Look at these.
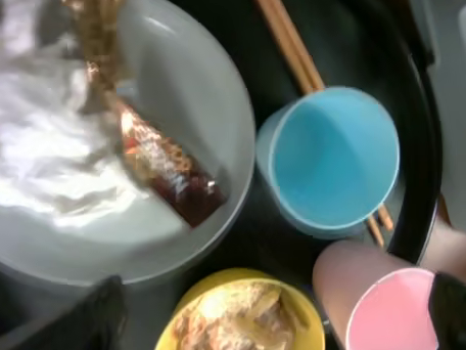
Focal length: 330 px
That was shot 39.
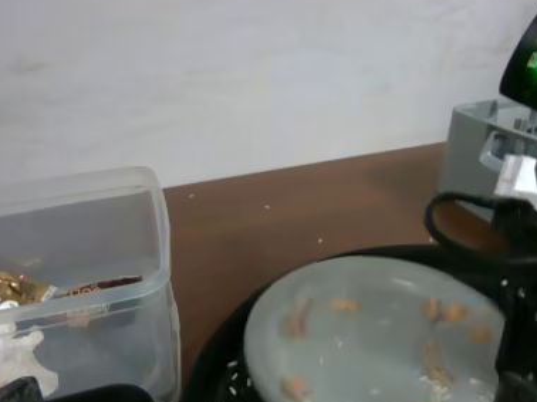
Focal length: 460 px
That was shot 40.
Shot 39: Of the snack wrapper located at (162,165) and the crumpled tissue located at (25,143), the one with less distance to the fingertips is the snack wrapper.
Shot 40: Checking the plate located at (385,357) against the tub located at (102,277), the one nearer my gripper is the plate.
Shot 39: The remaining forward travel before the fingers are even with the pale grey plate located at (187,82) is 16.4 centimetres.
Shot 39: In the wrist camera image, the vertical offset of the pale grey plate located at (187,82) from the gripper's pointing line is 2.9 centimetres up.
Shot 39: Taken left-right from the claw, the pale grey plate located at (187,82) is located 6.4 centimetres left.
